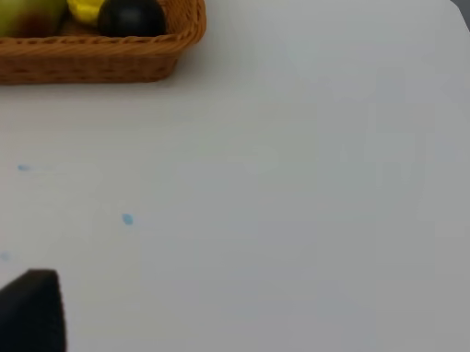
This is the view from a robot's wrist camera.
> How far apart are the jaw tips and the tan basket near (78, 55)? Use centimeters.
40.7
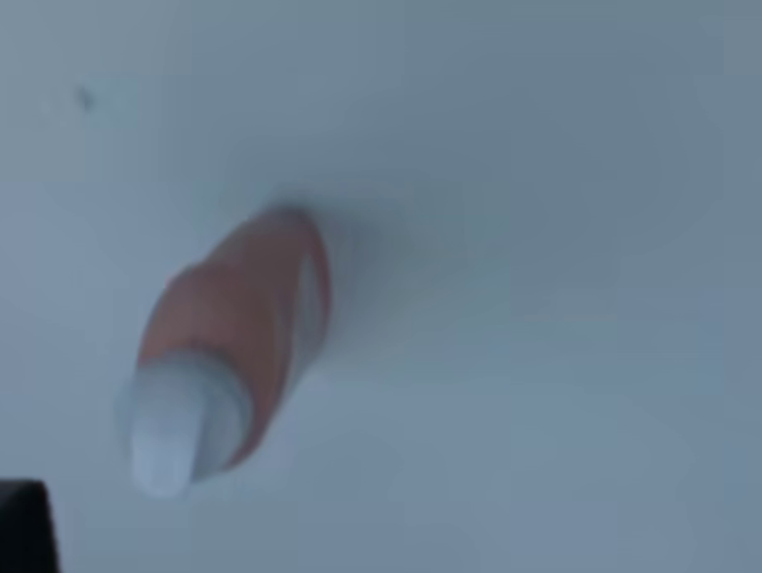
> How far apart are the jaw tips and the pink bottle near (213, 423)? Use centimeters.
10.7
